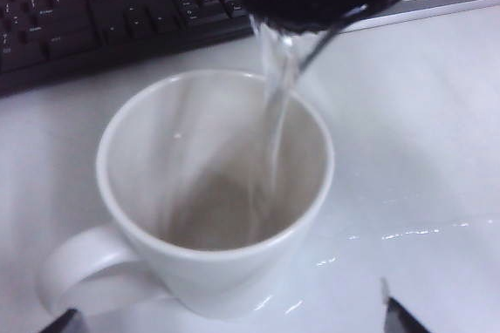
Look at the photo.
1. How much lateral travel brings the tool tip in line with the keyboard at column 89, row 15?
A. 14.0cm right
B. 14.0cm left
B
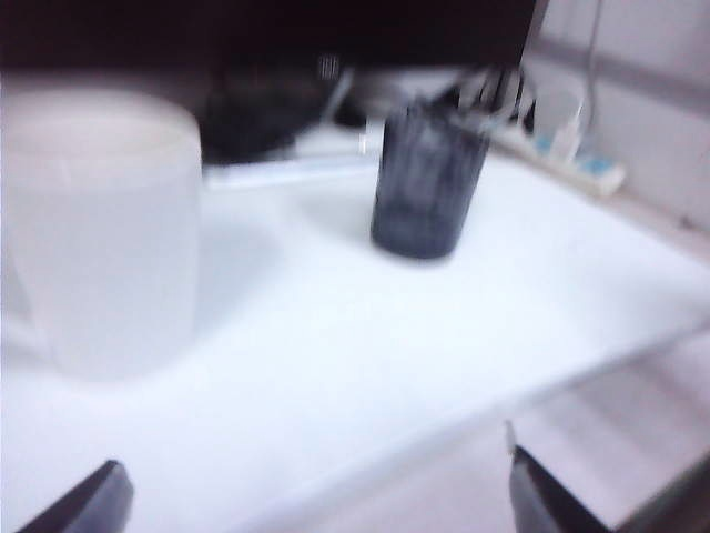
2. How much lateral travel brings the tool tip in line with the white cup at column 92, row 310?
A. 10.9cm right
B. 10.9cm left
B
